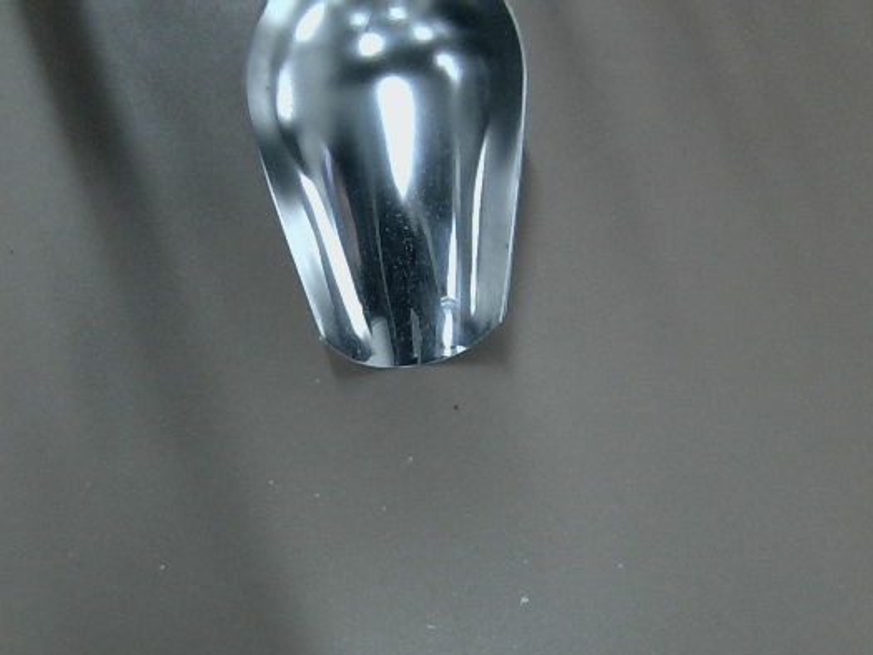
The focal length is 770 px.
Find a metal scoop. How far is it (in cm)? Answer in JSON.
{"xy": [388, 100], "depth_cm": 27.6}
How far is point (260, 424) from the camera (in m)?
0.30
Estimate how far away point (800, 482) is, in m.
0.30
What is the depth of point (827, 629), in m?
0.30
